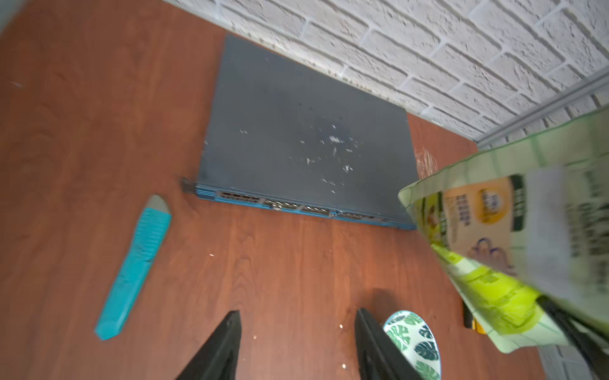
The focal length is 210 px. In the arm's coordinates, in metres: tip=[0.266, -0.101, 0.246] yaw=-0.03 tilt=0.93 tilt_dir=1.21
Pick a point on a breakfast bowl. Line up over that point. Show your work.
Breakfast bowl: at (415, 342)
Spot straight below the gripper: (230, 297)
Gap right in the picture ~ 0.299 m
Gap up in the picture ~ -0.067 m
Picture right, in the arm's axes = (cos(yaw), sin(yaw)) = (cos(-0.03), sin(-0.03)) = (1.000, -0.030)
Picture up, in the arm's axes = (-sin(yaw), cos(yaw)) = (0.030, 1.000)
Move = gap right * picture right + gap up * picture up = 0.299 * (1.000, -0.030) + (-0.067) * (0.030, 1.000) = (0.297, -0.076) m
Target = tip + move = (0.266, -0.101) + (0.297, -0.076) = (0.563, -0.177) m
Length of the move = sqrt(0.297**2 + (-0.076)**2) = 0.307 m
Lined up already (within 0.02 m)? 0.307 >= 0.02, so no
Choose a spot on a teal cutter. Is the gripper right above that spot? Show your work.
Teal cutter: at (134, 264)
Spot straight below the gripper: (230, 297)
Gap right in the picture ~ -0.118 m
Gap up in the picture ~ 0.036 m
Picture right, in the arm's axes = (cos(yaw), sin(yaw)) = (cos(-0.03), sin(-0.03)) = (1.000, -0.030)
Picture up, in the arm's axes = (-sin(yaw), cos(yaw)) = (0.030, 1.000)
Move = gap right * picture right + gap up * picture up = -0.118 * (1.000, -0.030) + 0.036 * (0.030, 1.000) = (-0.117, 0.040) m
Target = tip + move = (0.266, -0.101) + (-0.117, 0.040) = (0.149, -0.061) m
Length of the move = sqrt((-0.117)**2 + 0.040**2) = 0.124 m
Lined up (within 0.02 m)? 0.124 >= 0.02, so no
